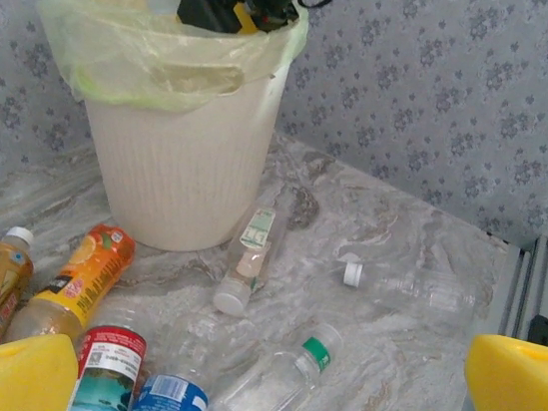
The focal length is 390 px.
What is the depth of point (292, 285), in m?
0.53
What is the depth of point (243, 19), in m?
0.38
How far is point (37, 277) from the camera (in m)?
0.48
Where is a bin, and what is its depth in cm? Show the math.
Position in the image: (181, 170)
Endpoints: (59, 71), (270, 140)
Size in pixels = √((270 − 59)² + (140 − 71)²) = 222 px
Actual size ≈ 24.6 cm
Depth = focal length × actual size / size in pixels = 390 × 24.6 / 222 = 43.2 cm
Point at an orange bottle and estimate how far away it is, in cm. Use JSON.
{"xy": [85, 280], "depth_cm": 42.4}
